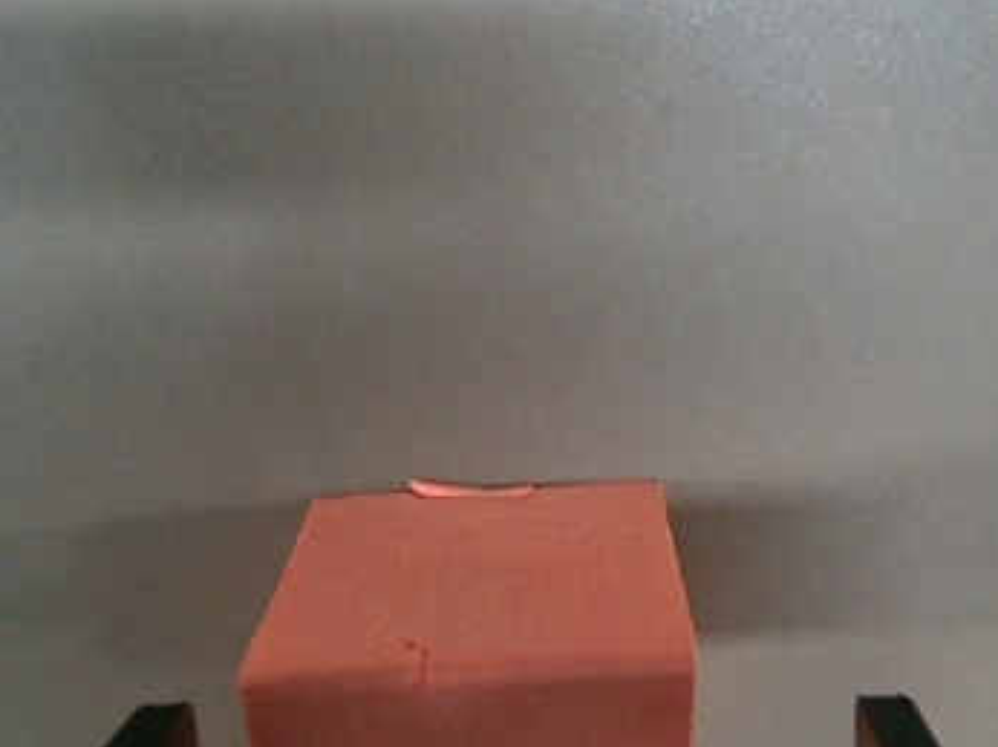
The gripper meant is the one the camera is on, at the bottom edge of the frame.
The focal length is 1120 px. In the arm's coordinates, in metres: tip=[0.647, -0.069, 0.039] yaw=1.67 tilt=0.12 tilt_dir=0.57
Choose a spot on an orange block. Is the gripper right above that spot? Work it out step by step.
Orange block: pixel (465, 676)
Spot straight below the gripper: (530, 725)
Error right in the image ≈ -0.007 m
Error up in the image ≈ 0.020 m
Image right, in the arm's axes = (cos(yaw), sin(yaw)) = (cos(1.67), sin(1.67)) = (-0.099, 0.995)
Image up, in the arm's axes = (-sin(yaw), cos(yaw)) = (-0.995, -0.099)
Move = error right * image right + error up * image up = -0.007 * (-0.099, 0.995) + 0.020 * (-0.995, -0.099) = (-0.019, -0.009) m
Goal = tip + move = (0.647, -0.069) + (-0.019, -0.009) = (0.628, -0.078) m
Length of the move = sqrt((-0.019)^2 + (-0.009)^2) = 0.021 m
Lined up (within 0.02 m)? 0.021 >= 0.02, so no
